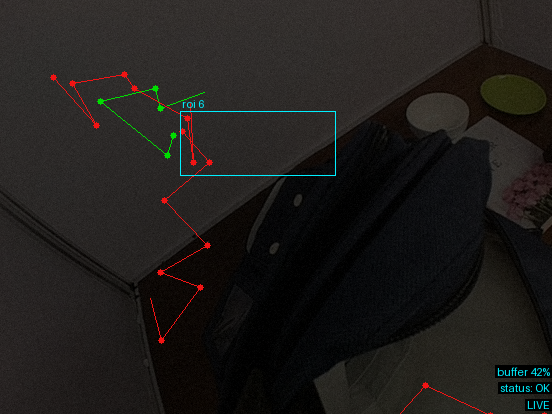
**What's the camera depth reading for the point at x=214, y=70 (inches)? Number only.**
21

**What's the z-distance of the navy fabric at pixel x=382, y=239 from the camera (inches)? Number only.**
3

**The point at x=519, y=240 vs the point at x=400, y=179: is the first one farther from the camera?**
yes

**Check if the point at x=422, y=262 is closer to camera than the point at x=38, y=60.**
yes

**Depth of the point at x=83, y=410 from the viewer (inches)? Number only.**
14

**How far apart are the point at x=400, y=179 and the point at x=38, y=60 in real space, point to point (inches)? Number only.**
22

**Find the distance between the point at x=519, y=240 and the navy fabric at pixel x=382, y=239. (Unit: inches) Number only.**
7

